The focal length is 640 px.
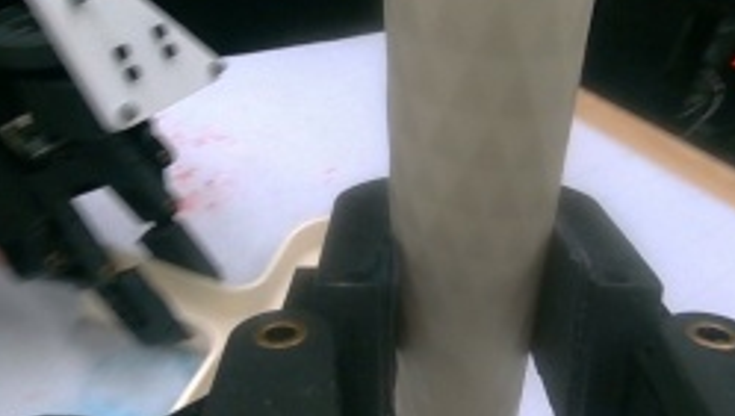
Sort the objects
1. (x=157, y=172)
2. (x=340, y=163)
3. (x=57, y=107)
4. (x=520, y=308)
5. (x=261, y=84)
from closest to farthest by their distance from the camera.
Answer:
(x=520, y=308) → (x=57, y=107) → (x=157, y=172) → (x=340, y=163) → (x=261, y=84)

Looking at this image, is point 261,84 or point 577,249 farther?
point 261,84

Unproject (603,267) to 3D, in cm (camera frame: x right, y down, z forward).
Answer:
(2.9, 0.7, 7.7)

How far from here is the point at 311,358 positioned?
0.067 metres

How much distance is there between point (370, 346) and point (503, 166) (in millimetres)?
27

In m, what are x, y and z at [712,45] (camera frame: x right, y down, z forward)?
(0.971, -0.457, 1.742)

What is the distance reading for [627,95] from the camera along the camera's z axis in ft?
5.004

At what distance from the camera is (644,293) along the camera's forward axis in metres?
0.073

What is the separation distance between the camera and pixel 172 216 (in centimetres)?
29.3

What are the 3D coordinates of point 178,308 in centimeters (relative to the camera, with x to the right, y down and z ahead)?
(-8.7, 4.7, 30.3)

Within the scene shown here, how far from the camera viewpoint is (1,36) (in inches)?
8.27

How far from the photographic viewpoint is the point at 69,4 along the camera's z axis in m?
0.193

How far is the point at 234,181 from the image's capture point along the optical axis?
1.310ft

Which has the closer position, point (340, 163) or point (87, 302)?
point (87, 302)

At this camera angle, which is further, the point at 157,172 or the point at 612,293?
the point at 157,172

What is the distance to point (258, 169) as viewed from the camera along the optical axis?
415 millimetres

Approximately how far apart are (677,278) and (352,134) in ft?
0.774

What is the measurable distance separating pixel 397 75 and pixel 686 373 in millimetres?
45

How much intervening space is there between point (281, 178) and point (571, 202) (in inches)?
12.84

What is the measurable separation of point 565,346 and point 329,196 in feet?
1.056

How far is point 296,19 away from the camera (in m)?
1.366

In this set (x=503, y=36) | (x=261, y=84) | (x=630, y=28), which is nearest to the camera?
(x=503, y=36)
